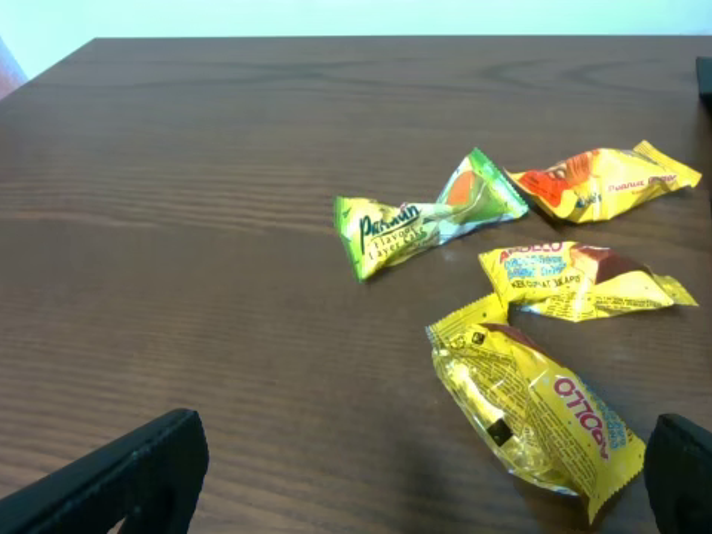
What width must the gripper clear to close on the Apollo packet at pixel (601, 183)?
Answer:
Maybe 45 mm.
